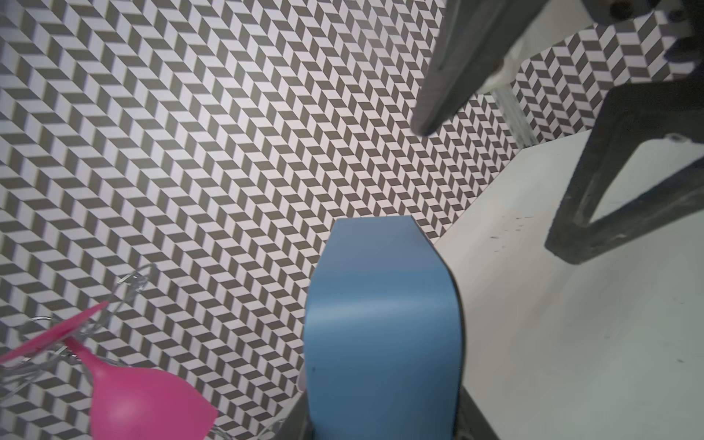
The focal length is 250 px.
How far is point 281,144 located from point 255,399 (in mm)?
532

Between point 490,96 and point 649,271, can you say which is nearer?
point 649,271

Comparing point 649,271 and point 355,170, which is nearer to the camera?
point 649,271

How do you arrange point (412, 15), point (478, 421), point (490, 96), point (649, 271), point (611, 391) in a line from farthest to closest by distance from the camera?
point (490, 96)
point (412, 15)
point (649, 271)
point (611, 391)
point (478, 421)

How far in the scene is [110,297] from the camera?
41.8 centimetres

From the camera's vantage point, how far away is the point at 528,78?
607 millimetres

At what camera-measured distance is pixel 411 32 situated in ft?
1.858

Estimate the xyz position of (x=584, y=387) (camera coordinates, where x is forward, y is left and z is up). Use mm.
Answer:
(197, -180, -123)

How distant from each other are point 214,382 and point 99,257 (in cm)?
31.6

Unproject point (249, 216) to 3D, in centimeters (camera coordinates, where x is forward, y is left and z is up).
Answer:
(50.9, 23.2, 1.5)

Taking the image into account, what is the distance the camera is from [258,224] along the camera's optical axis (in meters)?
0.517

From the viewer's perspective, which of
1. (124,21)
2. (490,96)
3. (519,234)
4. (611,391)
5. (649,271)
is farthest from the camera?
(490,96)

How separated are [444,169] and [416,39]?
0.291m

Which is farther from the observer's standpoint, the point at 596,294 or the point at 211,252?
the point at 211,252

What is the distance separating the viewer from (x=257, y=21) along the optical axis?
1.548ft

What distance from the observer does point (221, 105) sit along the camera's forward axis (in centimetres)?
47.0

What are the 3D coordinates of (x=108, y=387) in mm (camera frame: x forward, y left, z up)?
(233, 241, -144)

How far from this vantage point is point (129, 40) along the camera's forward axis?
0.419m

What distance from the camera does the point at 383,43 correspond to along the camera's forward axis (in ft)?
1.816

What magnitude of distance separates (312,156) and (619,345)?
1.697ft

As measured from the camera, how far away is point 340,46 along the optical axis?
0.527 meters

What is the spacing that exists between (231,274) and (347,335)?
526 millimetres

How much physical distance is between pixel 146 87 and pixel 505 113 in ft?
2.598
